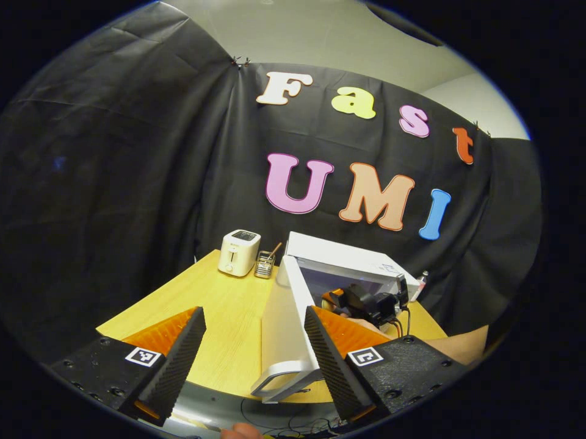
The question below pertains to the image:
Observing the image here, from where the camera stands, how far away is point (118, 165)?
1.288ft

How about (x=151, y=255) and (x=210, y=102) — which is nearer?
(x=151, y=255)

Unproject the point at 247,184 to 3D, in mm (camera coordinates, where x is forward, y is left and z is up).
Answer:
(886, 210, 189)

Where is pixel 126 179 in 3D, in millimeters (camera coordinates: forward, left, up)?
(439, 519, 153)

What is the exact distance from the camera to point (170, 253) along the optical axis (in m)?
0.74

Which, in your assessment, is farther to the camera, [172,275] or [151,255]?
[172,275]

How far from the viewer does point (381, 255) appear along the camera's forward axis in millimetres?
605

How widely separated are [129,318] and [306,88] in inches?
50.09

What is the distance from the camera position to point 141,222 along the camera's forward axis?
541 millimetres

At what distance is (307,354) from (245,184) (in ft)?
2.77

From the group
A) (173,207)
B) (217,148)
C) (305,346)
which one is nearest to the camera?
(305,346)

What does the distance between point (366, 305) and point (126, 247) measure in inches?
28.95

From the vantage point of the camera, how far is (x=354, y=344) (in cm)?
8.8

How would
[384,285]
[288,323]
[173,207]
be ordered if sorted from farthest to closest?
[173,207]
[384,285]
[288,323]

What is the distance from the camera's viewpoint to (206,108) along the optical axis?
0.72 meters

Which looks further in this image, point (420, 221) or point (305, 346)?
point (420, 221)

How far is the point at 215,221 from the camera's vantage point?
0.89 m

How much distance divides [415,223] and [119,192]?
1.22m

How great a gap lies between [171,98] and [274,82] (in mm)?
593

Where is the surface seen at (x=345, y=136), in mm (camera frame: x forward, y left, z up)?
(836, -265, 441)

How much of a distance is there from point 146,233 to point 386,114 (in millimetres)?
1265

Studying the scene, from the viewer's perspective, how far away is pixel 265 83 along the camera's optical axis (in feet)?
2.71

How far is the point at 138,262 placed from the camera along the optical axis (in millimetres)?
549
